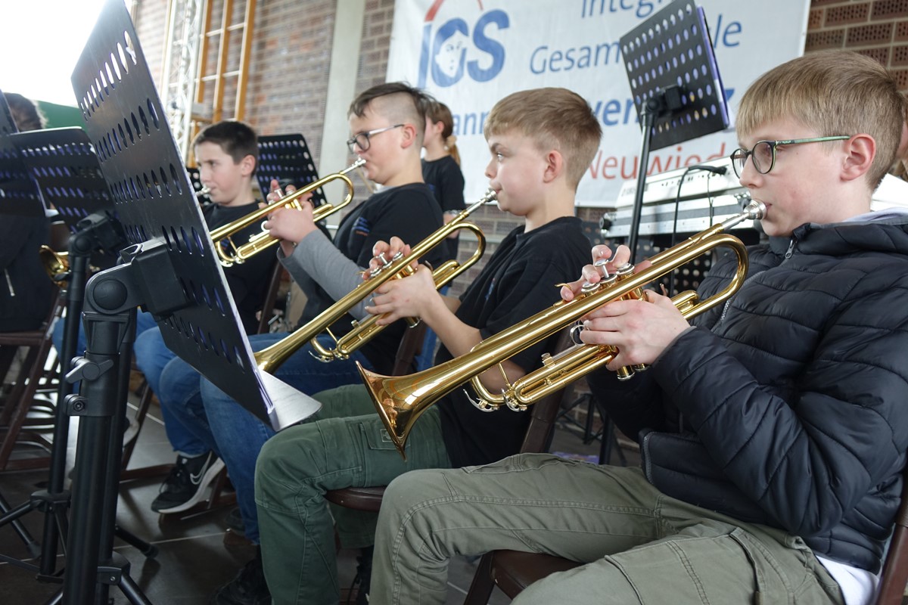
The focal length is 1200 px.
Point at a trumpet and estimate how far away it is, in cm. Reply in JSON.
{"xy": [545, 324], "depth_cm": 144.5}
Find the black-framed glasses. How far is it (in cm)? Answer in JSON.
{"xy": [769, 153], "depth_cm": 145.6}
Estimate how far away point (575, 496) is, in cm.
147.9
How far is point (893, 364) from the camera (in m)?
1.31
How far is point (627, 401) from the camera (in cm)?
152.1
